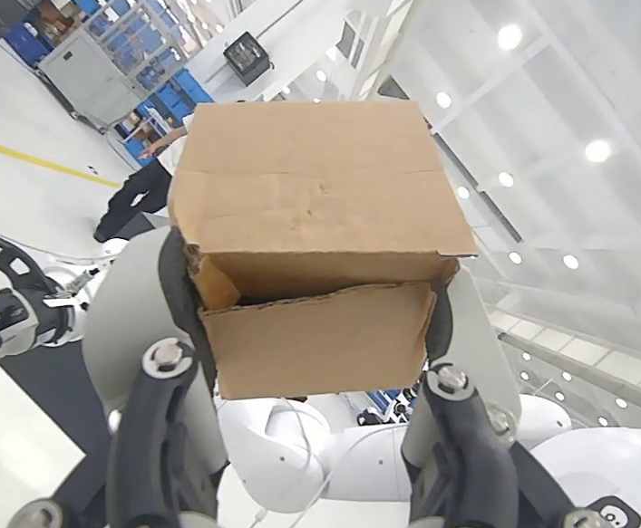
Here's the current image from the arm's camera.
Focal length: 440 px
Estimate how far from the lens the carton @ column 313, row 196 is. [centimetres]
11.9 cm
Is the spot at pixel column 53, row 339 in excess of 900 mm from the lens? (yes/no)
no
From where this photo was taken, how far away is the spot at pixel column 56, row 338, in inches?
16.0 in
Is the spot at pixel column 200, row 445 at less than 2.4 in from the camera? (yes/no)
no
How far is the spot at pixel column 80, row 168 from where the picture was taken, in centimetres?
434.7 cm
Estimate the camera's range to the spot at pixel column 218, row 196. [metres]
0.118 m
